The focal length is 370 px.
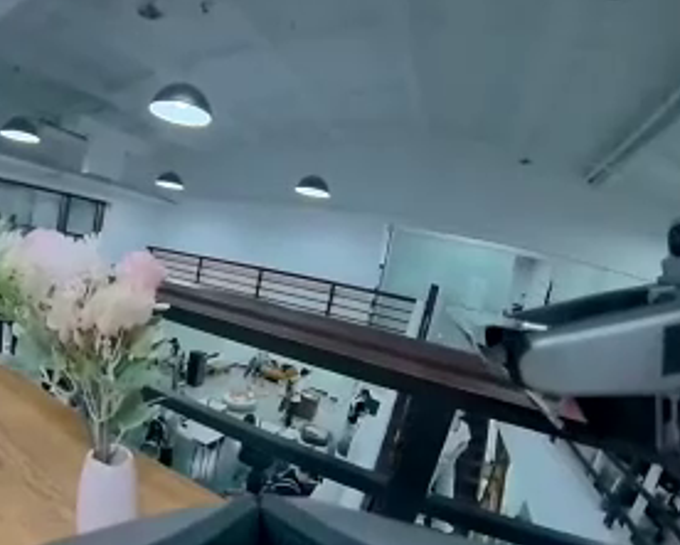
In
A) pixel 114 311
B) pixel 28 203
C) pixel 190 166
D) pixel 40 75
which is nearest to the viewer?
pixel 114 311

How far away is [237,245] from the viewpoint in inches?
253.56

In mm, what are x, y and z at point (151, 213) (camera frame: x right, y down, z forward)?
(-3543, -1212, 6465)

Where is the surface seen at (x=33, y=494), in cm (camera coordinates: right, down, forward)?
(-32.6, 24.4, 27.1)

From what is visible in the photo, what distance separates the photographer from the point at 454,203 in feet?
18.059

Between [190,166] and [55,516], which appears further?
[190,166]

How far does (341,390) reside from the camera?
201.56 inches

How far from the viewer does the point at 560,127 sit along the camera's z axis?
14.377 ft

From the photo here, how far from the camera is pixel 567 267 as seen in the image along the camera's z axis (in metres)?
5.337

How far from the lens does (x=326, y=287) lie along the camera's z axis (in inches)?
245.43

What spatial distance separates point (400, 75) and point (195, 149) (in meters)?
3.849

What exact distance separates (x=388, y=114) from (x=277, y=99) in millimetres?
1472

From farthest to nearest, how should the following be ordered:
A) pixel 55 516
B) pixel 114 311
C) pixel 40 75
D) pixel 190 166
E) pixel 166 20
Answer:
pixel 190 166 > pixel 40 75 > pixel 166 20 > pixel 55 516 > pixel 114 311

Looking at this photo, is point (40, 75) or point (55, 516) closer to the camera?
point (55, 516)

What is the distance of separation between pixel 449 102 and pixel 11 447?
4.990 m

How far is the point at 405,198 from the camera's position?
18.546ft

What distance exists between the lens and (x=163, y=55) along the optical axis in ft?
12.137

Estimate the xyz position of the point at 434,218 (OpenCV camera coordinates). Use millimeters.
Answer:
(1405, -801, 5600)

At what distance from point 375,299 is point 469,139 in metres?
2.755

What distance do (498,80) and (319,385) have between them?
4.425 meters

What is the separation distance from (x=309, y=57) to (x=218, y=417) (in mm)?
4167

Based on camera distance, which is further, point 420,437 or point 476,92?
point 476,92

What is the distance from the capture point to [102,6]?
274.0 centimetres
